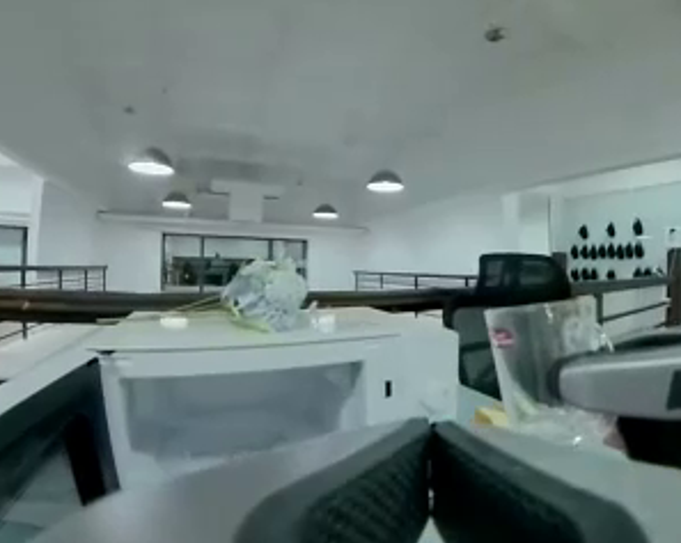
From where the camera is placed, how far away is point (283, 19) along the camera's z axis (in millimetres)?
3070

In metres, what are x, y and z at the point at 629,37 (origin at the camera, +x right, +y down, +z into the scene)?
(2.794, -2.426, 2.234)

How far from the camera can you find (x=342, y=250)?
6901mm

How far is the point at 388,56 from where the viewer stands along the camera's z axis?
3540 mm

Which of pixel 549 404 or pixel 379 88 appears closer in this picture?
pixel 549 404

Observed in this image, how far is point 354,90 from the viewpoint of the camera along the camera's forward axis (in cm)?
427.4

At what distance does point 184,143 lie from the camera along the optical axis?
556.3cm

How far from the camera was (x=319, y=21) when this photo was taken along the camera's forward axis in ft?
10.109

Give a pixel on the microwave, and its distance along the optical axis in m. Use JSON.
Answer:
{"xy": [278, 397], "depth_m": 0.646}

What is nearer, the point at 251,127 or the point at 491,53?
the point at 491,53

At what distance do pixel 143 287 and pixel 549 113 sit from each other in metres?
7.477

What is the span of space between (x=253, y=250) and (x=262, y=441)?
6.350 m

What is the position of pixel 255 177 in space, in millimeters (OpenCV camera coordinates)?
(-1593, -1696, 6352)

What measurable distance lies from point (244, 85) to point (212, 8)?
4.406 ft

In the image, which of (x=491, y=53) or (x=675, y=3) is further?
(x=491, y=53)

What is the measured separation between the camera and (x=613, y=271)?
13.810 ft

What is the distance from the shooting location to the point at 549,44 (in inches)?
110.91

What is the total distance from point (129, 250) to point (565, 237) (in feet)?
26.488
